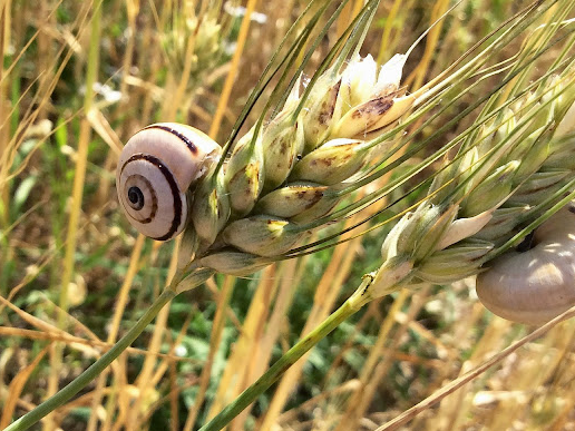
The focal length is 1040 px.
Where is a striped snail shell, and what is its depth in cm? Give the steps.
Location: (162, 176)
Edge pixels: (140, 232), (182, 125)
Size in pixels = √((182 - 140)² + (232 - 125)²) = 115 px
Physical size ≈ 1.7 cm
Depth = focal length · physical size / size in pixels = 1040 · 1.7 / 115 = 15.4 cm
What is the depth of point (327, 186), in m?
0.149
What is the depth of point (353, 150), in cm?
14.8
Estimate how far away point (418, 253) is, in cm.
15.6
